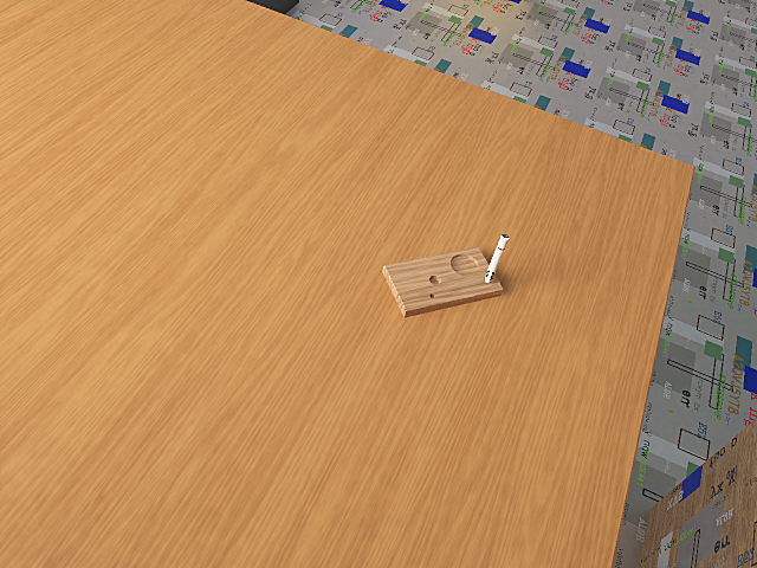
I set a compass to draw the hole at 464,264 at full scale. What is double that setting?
0.029m
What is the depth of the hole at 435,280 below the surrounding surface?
0.005m
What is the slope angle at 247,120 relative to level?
0 degrees
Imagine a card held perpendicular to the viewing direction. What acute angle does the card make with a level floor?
40 degrees
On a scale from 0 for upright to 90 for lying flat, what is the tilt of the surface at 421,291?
90 degrees
